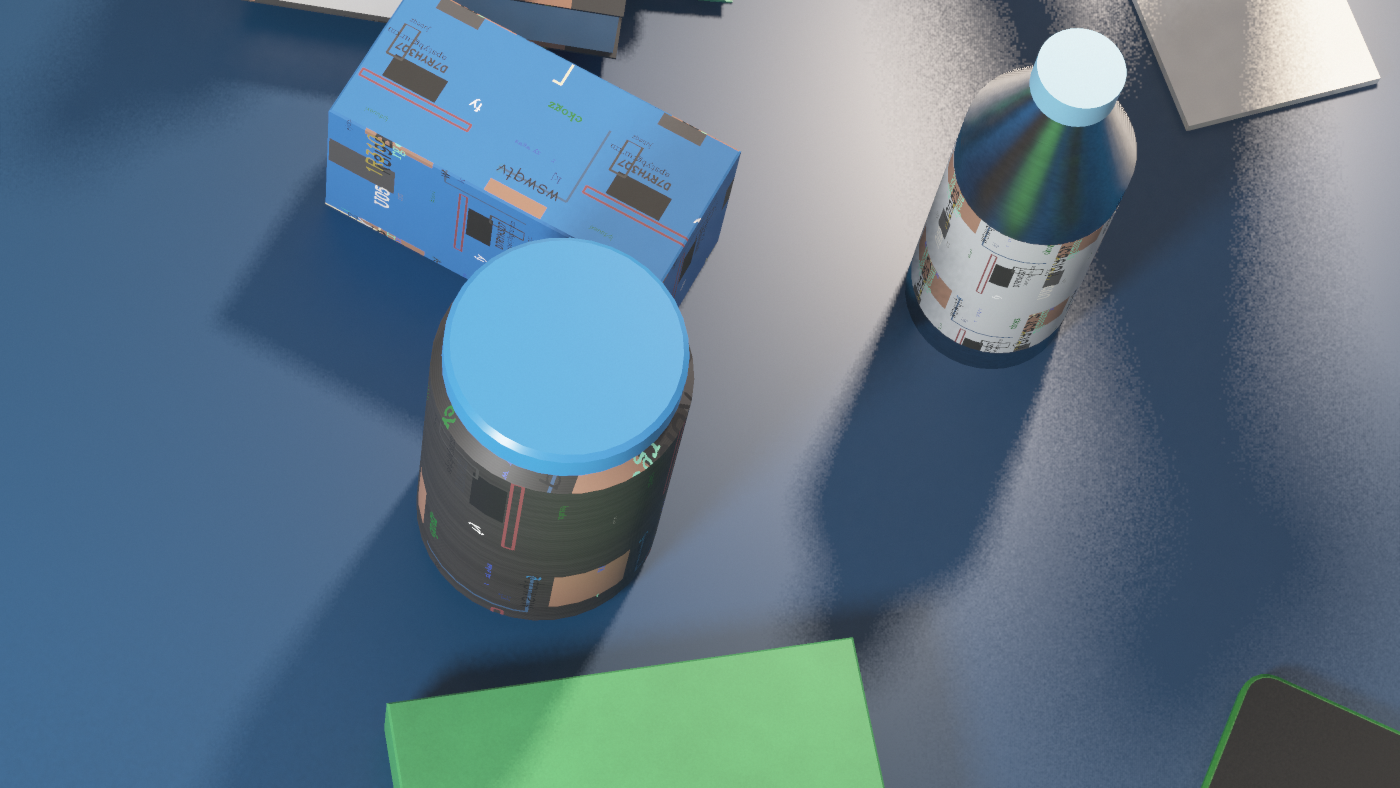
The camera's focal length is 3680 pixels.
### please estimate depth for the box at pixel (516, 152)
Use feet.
The image puts the box at pixel (516, 152) at a depth of 4 feet.

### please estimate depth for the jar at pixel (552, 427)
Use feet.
The image puts the jar at pixel (552, 427) at a depth of 4 feet.

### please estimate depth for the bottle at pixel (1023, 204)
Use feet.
The image puts the bottle at pixel (1023, 204) at a depth of 4 feet.

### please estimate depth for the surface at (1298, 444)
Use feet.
The image puts the surface at (1298, 444) at a depth of 4 feet.

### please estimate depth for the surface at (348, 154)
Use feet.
The image puts the surface at (348, 154) at a depth of 4 feet.

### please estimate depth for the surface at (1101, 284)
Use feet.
The image puts the surface at (1101, 284) at a depth of 5 feet.

